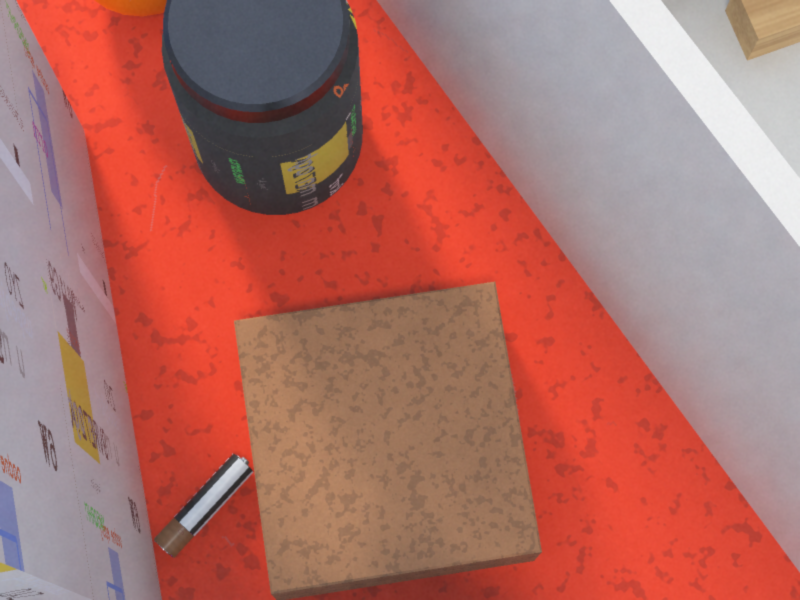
Operator: How far are pixel (281, 194) and the jar at (267, 97) from each other? [millimeters] Number only.
Robot: 87
Operator: Find the depth of pixel (267, 452). [millimeters] Number only.
Robot: 630
Operator: Compared to the jar at (267, 97), how much farther from the lens is pixel (370, 63)? [millimeters] Number only.
Robot: 130
Operator: Estimate the distance from the camera to pixel (281, 194). [millimeters] Number only.
Robot: 657
